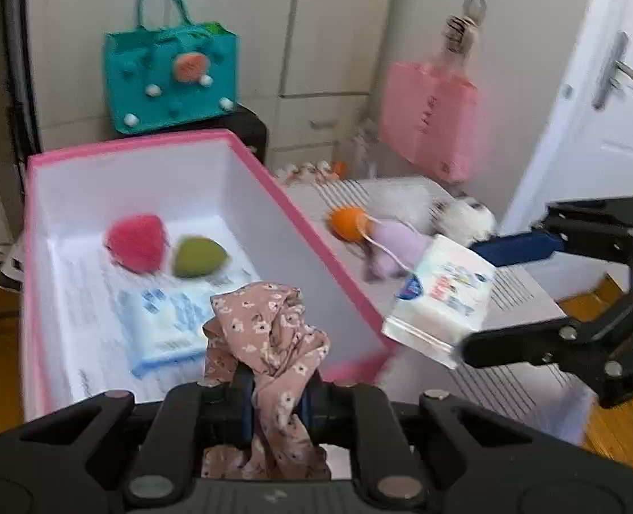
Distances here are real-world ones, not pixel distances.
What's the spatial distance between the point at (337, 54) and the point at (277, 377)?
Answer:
about 127.6 cm
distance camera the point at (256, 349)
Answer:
about 14.0 cm
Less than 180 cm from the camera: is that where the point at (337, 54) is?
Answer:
yes
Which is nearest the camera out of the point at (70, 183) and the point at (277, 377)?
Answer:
the point at (277, 377)
